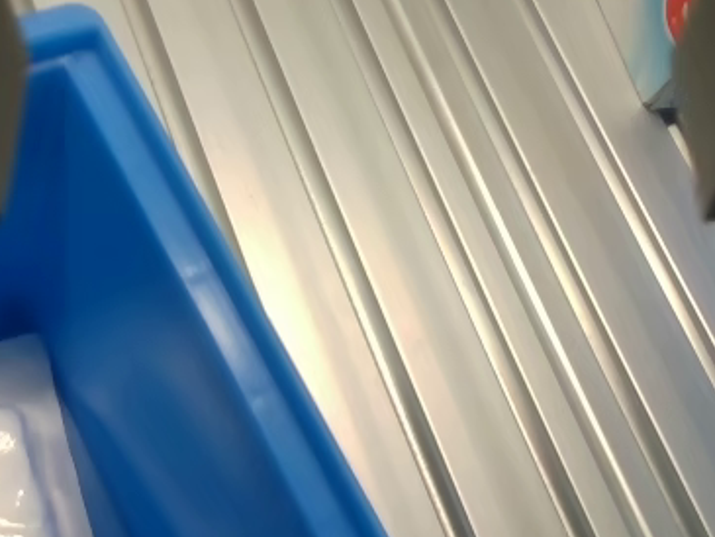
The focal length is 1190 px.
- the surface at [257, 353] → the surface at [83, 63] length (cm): 7.7
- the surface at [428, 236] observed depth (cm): 41.8
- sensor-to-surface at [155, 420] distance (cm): 28.3
